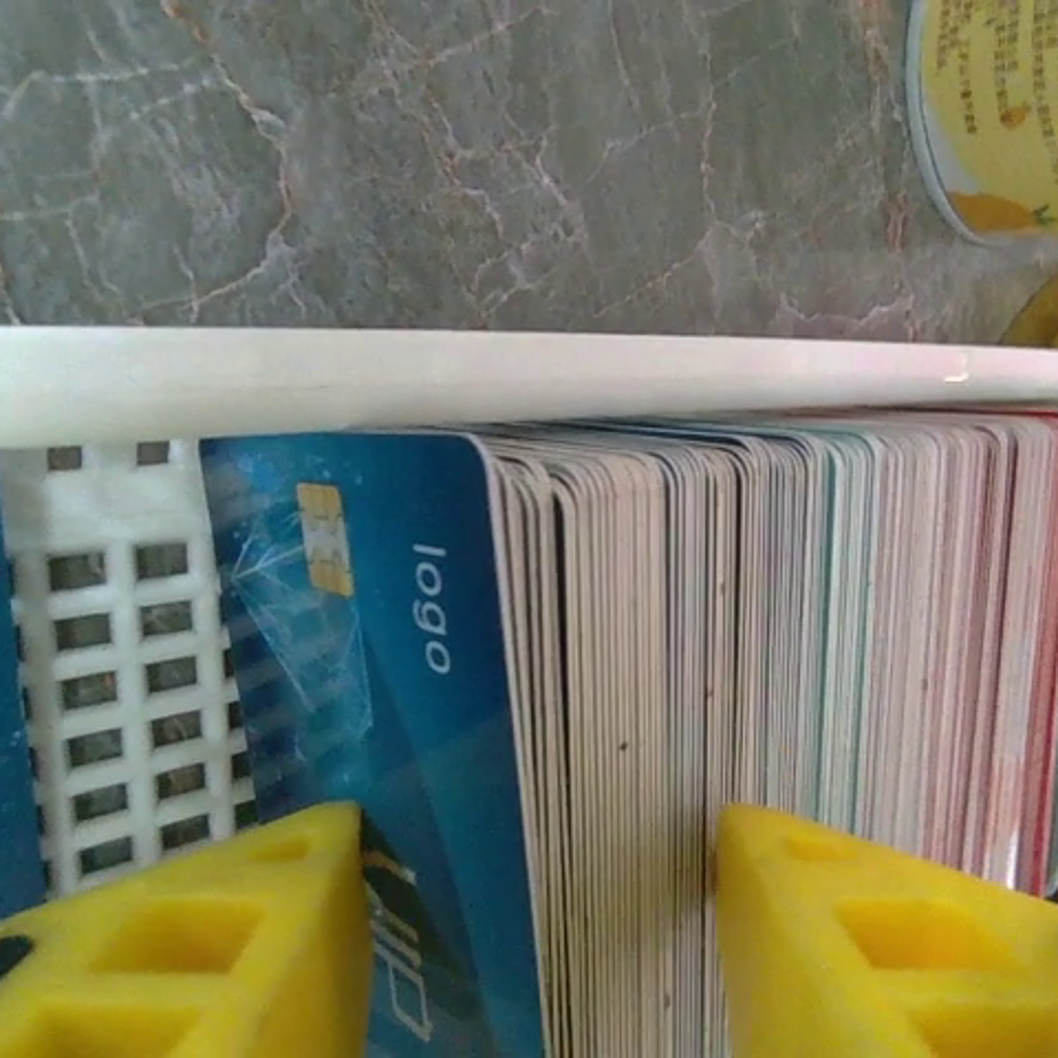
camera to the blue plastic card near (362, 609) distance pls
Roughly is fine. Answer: Approximately 8 cm
